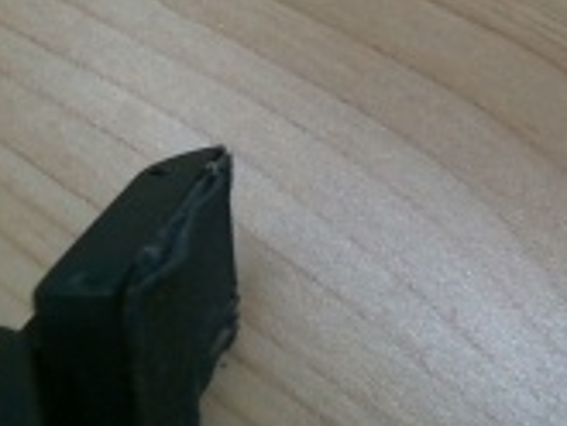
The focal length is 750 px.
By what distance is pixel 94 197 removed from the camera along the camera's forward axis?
0.394 feet

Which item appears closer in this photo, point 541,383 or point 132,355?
point 132,355

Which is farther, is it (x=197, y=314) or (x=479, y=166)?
(x=479, y=166)

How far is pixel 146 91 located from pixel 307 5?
31 millimetres

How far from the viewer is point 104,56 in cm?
13.0

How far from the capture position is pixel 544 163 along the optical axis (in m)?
0.110

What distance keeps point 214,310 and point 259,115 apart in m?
0.044

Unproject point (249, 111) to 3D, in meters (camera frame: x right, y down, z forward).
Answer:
(-0.005, -0.016, 0.122)

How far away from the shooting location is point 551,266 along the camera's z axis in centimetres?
10.5

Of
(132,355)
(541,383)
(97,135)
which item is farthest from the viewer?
(97,135)

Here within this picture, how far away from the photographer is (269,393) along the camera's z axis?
0.105 meters

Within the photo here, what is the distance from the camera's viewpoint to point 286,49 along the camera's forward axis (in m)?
0.125

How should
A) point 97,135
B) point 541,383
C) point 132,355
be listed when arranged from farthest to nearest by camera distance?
point 97,135
point 541,383
point 132,355

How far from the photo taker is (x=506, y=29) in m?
0.120

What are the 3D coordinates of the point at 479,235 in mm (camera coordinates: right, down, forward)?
(29, 3, 108)

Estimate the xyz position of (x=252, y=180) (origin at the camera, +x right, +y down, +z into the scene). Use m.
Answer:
(-0.004, -0.005, 0.117)

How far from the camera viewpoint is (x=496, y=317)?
103 millimetres

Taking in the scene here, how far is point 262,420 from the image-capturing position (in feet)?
0.341

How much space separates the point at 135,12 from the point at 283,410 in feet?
0.237

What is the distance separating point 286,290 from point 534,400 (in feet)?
0.123

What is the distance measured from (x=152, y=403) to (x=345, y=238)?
4.7 cm

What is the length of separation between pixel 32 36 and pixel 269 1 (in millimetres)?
41
